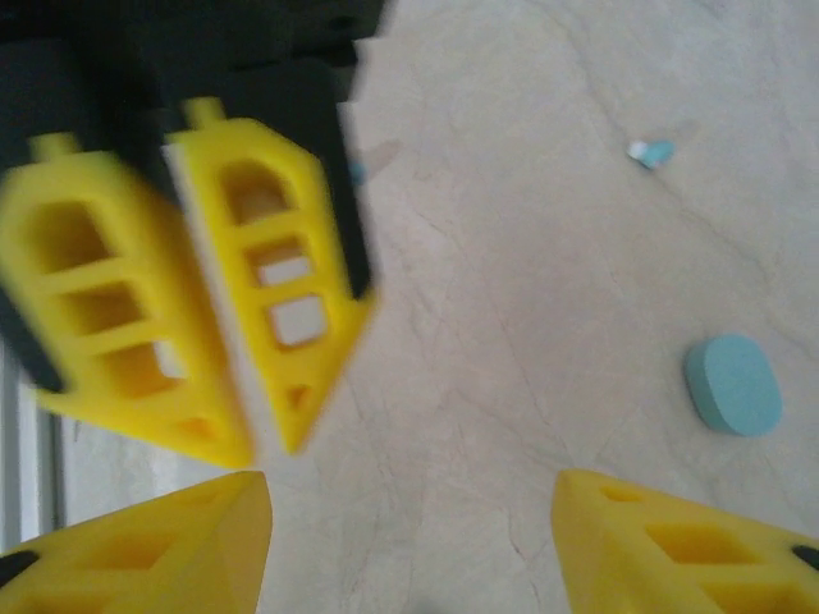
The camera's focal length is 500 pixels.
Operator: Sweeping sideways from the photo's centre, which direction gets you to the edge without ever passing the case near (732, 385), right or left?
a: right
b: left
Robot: b
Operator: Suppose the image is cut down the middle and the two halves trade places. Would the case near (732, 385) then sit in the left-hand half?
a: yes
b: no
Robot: a
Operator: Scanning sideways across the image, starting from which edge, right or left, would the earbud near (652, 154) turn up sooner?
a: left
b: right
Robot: b
